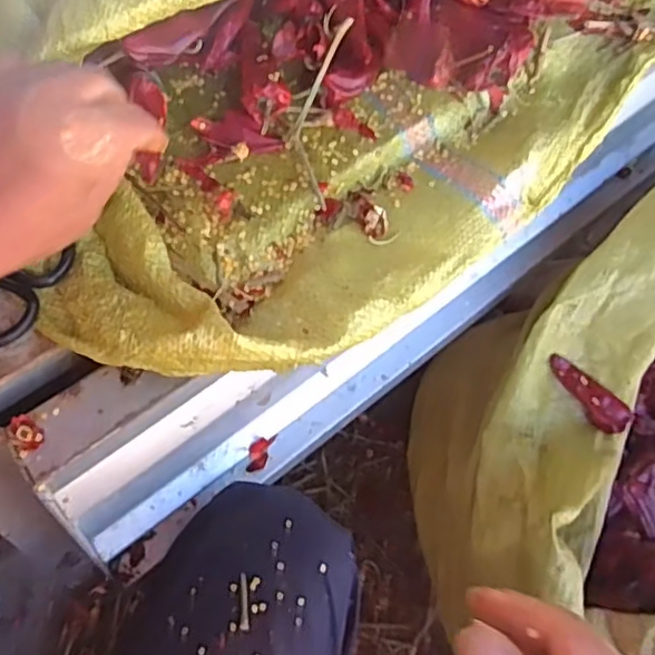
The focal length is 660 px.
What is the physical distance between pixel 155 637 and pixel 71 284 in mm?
257

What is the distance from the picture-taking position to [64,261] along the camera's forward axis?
35.6 cm

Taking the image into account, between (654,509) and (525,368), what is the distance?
17.6 cm

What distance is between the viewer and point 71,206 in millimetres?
305

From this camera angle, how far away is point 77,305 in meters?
0.339

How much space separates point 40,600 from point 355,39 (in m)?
0.775

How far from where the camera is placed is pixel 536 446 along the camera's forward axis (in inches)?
29.09

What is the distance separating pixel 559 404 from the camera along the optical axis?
746 millimetres

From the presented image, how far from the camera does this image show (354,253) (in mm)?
412

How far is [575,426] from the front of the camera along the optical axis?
748mm

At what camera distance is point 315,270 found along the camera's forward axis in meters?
0.397

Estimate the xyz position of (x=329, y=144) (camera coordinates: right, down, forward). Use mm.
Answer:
(-1, -128, 440)

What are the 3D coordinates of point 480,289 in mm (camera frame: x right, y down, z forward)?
(157, -50, 744)

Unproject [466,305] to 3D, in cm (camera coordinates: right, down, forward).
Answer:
(14.1, -3.2, 74.2)

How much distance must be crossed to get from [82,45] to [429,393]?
732mm

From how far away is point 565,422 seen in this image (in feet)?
2.451

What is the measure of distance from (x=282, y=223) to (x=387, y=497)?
2.136 feet
